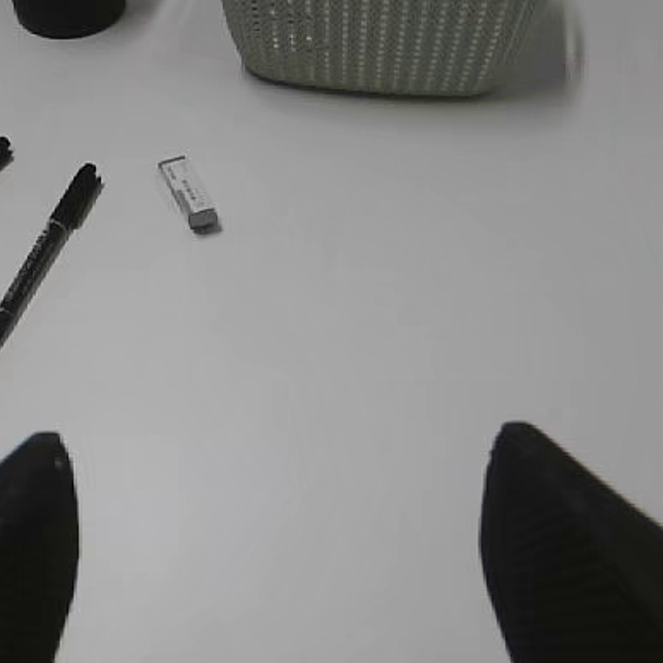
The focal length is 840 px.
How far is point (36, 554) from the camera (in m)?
0.10
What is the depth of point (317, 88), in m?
0.54
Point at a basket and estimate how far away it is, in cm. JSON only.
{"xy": [365, 17], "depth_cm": 48.1}
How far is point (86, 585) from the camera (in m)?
0.34
